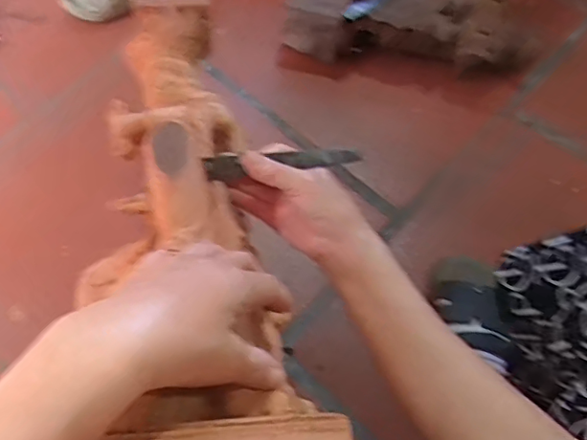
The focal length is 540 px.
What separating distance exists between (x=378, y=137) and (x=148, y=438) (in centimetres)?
72.4

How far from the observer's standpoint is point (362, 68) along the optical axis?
2.845 ft

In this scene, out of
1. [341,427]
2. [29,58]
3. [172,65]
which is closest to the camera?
[341,427]

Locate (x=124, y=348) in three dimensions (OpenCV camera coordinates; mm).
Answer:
(-71, 54, 224)

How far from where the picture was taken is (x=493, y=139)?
2.719 ft

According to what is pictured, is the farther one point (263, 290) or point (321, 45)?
point (321, 45)

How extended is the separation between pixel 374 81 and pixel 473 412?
60.1 centimetres

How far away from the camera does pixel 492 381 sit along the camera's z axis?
15.79 inches

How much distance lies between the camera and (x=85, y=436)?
0.691ft

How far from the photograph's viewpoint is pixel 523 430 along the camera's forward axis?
0.379 m

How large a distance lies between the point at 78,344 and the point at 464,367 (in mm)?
284

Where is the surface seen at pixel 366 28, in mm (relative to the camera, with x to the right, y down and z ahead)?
(107, -287, 818)

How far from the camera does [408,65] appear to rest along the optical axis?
0.860 meters

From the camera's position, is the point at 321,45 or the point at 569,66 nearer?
the point at 321,45

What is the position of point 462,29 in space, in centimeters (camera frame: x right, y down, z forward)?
(24.8, -28.3, 82.3)

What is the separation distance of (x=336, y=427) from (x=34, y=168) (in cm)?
63.1

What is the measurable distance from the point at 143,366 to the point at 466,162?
0.656 meters

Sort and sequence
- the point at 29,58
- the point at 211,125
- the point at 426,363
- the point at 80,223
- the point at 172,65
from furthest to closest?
the point at 29,58, the point at 80,223, the point at 172,65, the point at 211,125, the point at 426,363

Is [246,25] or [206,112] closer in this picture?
[206,112]

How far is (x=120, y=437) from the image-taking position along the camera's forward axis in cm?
25.9

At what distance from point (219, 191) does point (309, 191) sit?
0.267 feet

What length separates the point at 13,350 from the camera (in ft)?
2.231

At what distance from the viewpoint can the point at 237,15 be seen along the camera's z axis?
0.855 meters
